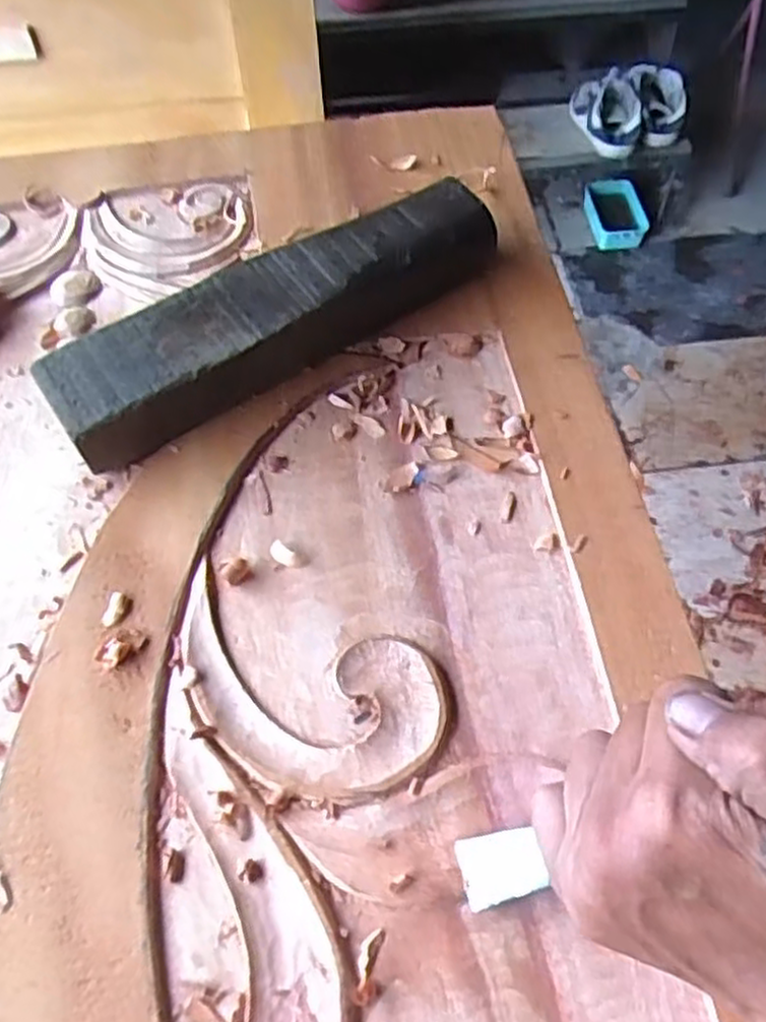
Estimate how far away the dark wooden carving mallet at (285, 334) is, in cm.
42.4
